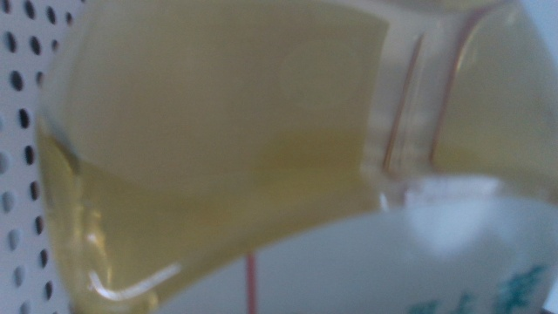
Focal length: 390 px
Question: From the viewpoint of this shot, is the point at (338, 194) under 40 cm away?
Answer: Yes.

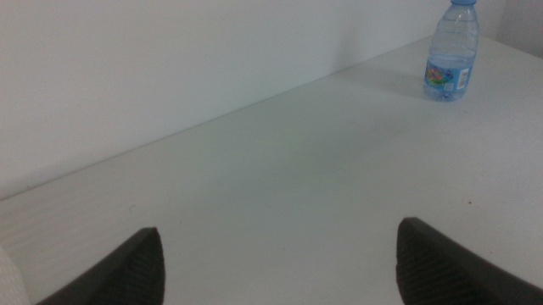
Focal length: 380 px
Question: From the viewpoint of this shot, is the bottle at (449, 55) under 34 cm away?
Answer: No.

